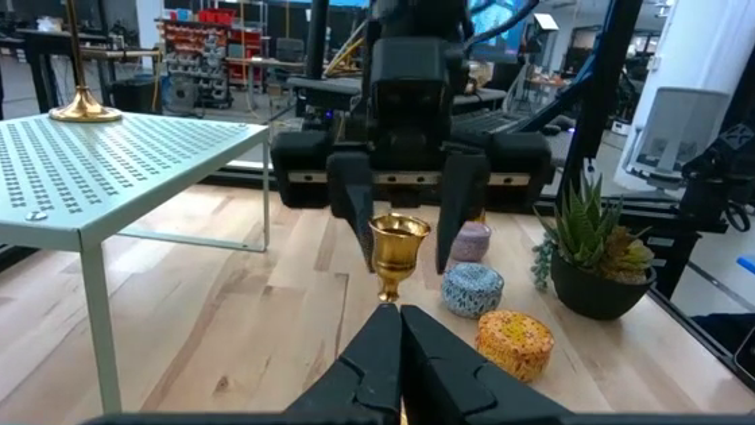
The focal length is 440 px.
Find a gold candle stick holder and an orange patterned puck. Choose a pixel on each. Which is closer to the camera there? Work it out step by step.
Gold candle stick holder: at (84, 109), depth ≈ 46.3 cm
Orange patterned puck: at (512, 337), depth ≈ 36.3 cm
Compare the depths: 36.3 < 46.3
Answer: orange patterned puck
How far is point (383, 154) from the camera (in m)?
0.286
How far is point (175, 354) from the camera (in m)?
0.378
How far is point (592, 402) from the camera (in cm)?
35.5
